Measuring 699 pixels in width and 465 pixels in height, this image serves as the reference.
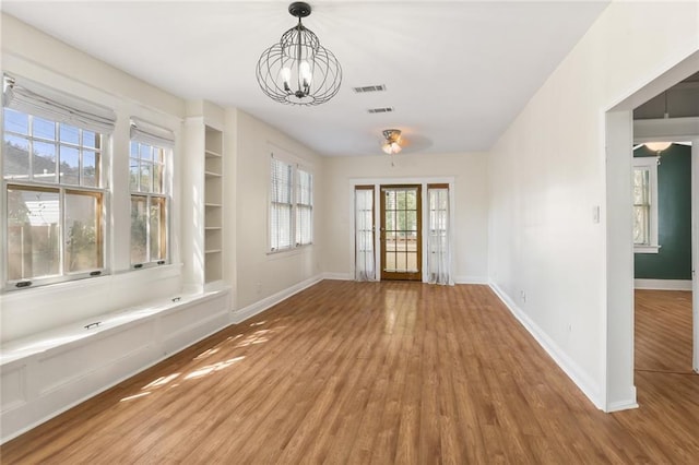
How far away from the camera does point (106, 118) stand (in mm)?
3336

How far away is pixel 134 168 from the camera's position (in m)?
3.75

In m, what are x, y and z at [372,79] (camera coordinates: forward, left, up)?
(3.71, -0.24, 1.59)

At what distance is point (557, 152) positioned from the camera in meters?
3.43

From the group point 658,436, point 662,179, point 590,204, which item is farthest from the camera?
point 662,179

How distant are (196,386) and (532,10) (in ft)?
12.4

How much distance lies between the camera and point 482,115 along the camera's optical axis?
4945 millimetres

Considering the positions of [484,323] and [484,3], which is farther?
[484,323]

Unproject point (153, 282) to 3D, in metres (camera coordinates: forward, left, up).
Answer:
(3.93, 2.14, -0.54)

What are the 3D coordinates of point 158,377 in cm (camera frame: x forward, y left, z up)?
(312, 165, -126)

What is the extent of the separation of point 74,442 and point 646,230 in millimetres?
8670

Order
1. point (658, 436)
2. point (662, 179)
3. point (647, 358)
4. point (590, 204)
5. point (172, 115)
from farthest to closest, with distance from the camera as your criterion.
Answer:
point (662, 179)
point (172, 115)
point (647, 358)
point (590, 204)
point (658, 436)

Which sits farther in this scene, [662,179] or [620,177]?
[662,179]

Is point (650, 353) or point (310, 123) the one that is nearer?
point (650, 353)

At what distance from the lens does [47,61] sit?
285 cm

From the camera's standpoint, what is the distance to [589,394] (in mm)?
2697

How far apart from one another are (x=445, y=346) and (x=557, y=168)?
2113 millimetres

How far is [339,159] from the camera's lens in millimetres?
8281

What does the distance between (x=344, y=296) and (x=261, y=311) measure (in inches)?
65.6

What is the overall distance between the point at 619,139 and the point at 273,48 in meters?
2.75

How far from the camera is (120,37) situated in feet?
9.53

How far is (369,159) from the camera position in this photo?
26.6 feet

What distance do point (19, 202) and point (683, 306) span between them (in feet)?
26.8
